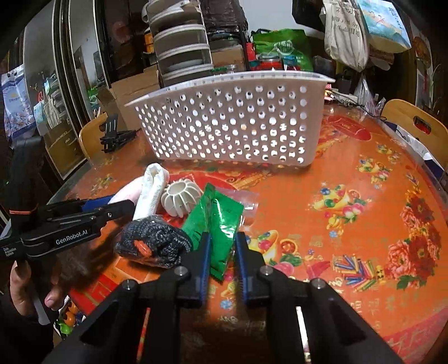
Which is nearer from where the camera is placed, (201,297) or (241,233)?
(201,297)

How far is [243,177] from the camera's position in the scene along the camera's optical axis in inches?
8.99

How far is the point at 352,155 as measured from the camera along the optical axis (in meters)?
0.228

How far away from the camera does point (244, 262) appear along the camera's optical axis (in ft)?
0.288

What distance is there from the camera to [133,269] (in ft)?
0.484

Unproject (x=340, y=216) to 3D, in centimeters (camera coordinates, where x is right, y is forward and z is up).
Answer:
(12.6, 15.1, -2.6)

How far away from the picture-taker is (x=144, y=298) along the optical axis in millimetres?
63

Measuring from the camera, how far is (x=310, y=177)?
0.673 ft

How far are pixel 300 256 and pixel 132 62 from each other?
150.2 centimetres

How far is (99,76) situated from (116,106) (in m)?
1.371

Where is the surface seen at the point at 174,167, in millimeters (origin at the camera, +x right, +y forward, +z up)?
(-81, 284, 42)

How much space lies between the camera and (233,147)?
0.733ft

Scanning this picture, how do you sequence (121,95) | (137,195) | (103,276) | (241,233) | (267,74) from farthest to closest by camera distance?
(121,95), (267,74), (137,195), (103,276), (241,233)

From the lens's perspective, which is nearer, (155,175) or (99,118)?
(155,175)

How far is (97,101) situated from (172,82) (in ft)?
4.723

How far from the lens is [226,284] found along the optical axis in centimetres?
12.7

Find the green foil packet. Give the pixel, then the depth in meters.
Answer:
(221, 224), 0.130 meters

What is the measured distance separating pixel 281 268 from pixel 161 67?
836mm
